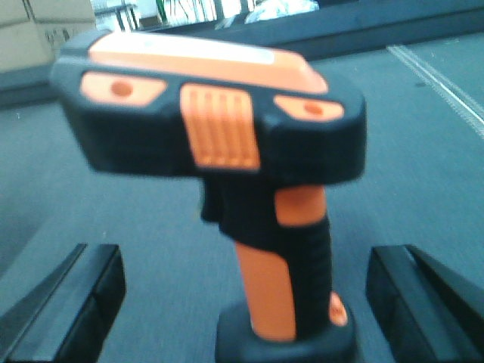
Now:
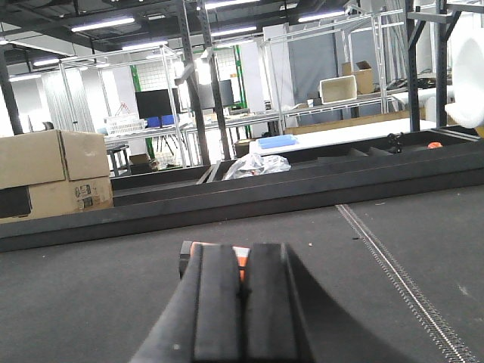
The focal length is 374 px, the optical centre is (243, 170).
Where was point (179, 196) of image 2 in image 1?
hidden
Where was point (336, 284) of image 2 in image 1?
[395, 145]
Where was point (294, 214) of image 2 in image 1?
[329, 60]
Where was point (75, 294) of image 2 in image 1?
[42, 159]
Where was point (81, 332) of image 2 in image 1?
[39, 205]
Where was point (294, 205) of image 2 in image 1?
[330, 48]
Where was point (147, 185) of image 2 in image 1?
hidden
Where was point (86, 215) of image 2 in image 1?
hidden
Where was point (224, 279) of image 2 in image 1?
moved
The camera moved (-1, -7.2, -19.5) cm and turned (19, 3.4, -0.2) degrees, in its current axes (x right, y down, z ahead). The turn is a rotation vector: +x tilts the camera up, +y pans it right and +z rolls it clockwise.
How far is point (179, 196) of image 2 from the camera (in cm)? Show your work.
Match in image 1: hidden, so can't triangulate
Estimated depth ≈ 119.3 cm
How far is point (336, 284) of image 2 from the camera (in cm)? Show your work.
Match in image 1: (395, 145)
Lens distortion: small
Without the rotation = (395, 145) rotated by (-19, -3.4, 0.2) degrees = (374, 271)
Shift in x = 374 − 336 = 38 px
Pixels from centre = 374 − 243 = 131 px
Depth = (focal length × move right − pixels from centre × move ahead) / shift = (374 × (-1) − 131 × (-19.5)) / 38 = (-374 − (-2554.5)) / 38 = 2180.5 / 38 = 57.4 cm
